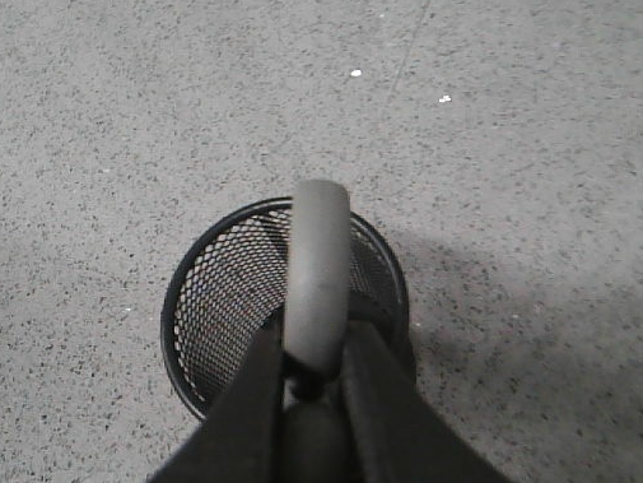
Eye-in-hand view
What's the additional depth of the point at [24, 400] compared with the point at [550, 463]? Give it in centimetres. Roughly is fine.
6 centimeters
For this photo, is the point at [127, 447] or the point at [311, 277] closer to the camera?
The point at [311, 277]
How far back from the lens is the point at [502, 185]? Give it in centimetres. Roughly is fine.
33 centimeters
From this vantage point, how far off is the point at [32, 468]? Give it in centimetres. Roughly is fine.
31 centimeters
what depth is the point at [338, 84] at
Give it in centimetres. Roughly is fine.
38 centimeters
